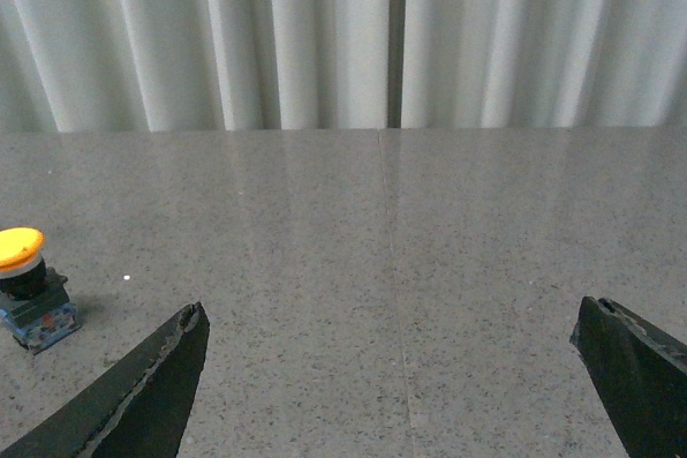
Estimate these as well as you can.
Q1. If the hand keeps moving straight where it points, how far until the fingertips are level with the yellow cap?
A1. ~150 mm

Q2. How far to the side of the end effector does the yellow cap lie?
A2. 211 mm to the left

